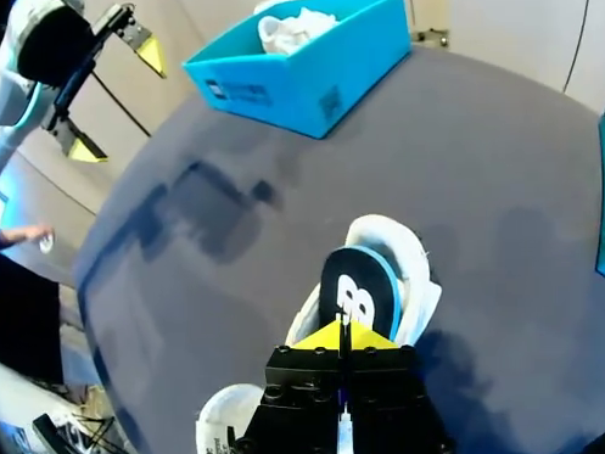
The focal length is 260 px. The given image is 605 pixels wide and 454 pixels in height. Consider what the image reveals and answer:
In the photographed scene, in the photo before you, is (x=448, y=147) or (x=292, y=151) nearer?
(x=448, y=147)

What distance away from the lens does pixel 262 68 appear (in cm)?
28.8

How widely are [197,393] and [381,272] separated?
0.29 meters

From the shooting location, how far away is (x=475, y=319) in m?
0.19

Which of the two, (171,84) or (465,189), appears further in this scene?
(171,84)

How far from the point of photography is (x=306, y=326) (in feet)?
0.54

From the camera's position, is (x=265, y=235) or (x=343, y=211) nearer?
(x=343, y=211)

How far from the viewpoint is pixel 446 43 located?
1563 millimetres

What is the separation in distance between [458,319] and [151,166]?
2.240 feet

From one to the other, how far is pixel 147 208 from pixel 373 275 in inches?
19.85

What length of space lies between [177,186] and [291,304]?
340 mm

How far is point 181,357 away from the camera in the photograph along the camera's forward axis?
0.29m

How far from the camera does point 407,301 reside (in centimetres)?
13.4

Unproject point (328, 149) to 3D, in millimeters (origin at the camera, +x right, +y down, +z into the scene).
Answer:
(34, -109, 346)

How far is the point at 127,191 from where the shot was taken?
0.56m

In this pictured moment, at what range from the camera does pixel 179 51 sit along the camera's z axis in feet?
4.01

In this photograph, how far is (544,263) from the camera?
0.17 metres

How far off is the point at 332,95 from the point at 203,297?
1.066ft

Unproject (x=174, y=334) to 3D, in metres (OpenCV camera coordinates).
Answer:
(-0.188, 0.149, 0.312)

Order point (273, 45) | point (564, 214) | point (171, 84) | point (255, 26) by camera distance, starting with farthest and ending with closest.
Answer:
1. point (171, 84)
2. point (255, 26)
3. point (273, 45)
4. point (564, 214)

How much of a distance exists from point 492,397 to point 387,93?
17.17 inches

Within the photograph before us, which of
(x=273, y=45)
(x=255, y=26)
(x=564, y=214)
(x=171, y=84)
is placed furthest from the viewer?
(x=171, y=84)

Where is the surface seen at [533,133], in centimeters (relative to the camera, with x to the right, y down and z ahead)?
(31.8, -13.7, 23.2)
